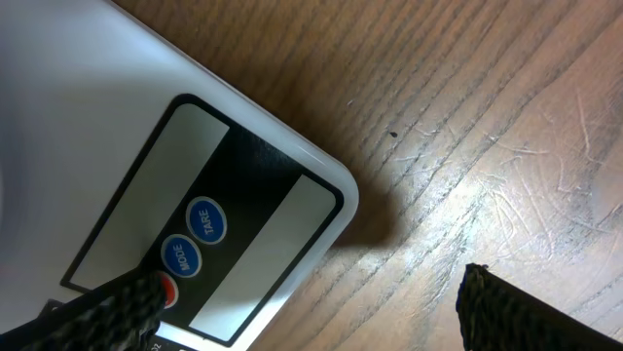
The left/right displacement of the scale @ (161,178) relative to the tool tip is 4 centimeters to the left.
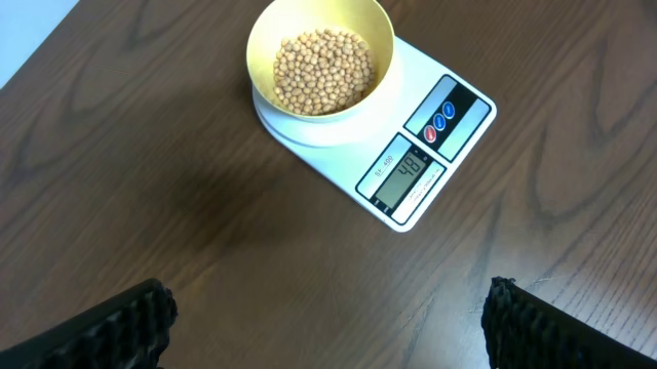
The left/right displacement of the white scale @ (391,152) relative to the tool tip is 6 centimeters to the right.
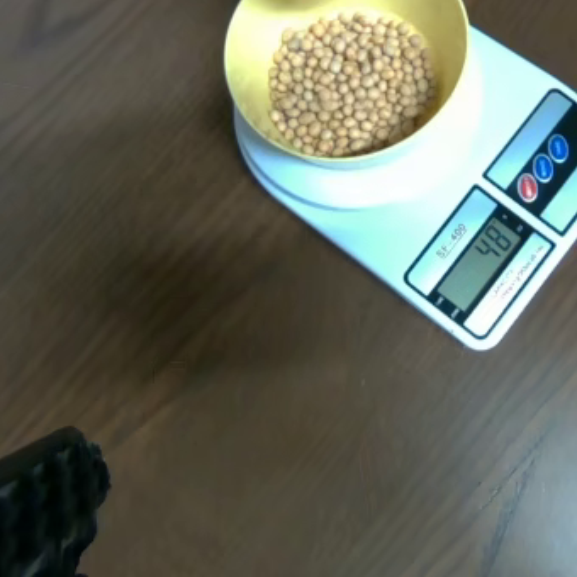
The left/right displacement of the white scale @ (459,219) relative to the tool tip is 5 centimeters to the right.
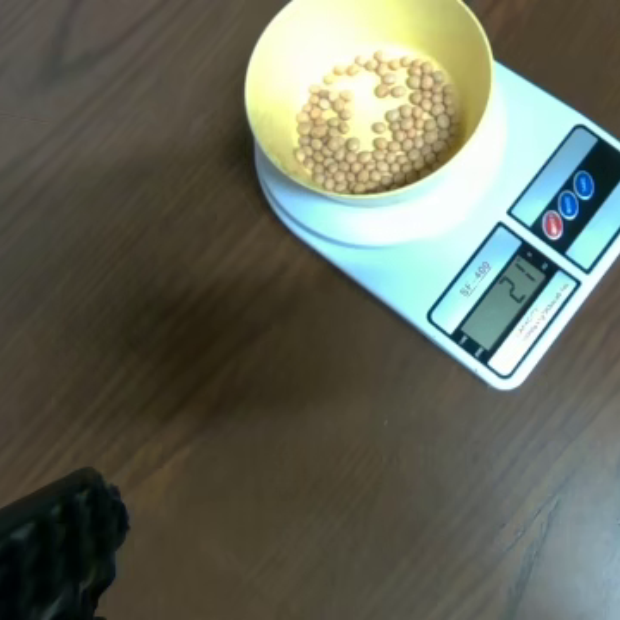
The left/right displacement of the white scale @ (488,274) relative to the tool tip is 6 centimeters to the right.
